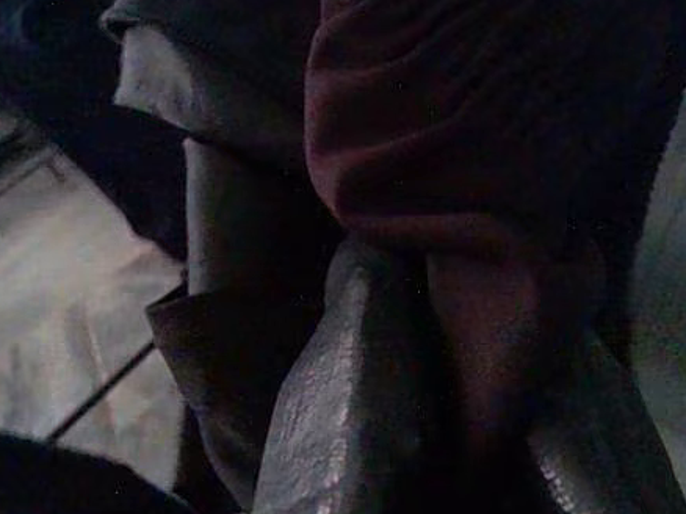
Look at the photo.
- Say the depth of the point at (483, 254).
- That's 6.1 centimeters.
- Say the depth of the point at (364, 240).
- That's 7.2 centimeters.
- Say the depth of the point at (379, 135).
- That's 7.1 centimeters.
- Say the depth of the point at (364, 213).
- That's 7.0 centimeters.
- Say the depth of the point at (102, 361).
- That's 104.4 centimeters.
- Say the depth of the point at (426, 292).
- That's 6.7 centimeters.
